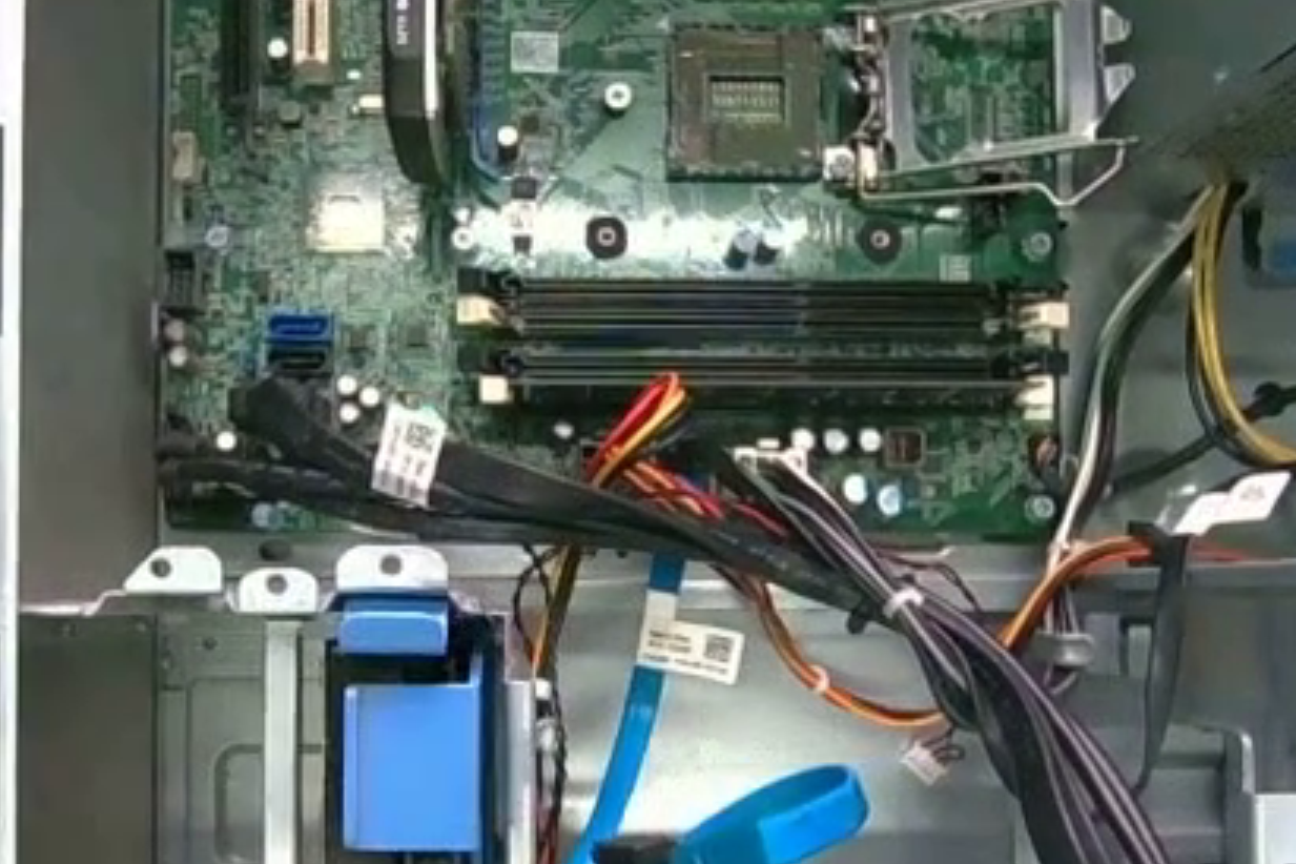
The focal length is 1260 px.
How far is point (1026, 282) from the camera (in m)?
0.338
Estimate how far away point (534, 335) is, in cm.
32.9
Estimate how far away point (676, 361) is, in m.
0.327
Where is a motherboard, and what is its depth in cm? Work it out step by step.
Location: (572, 102)
Edges: (167, 147), (1062, 176)
Span in the image = √((1062 - 167)² + (176 - 147)²) = 895 px
Real span ≈ 23.7 cm
Depth = focal length · real span / span in the image = 1260 · 23.7 / 895 = 33.4 cm
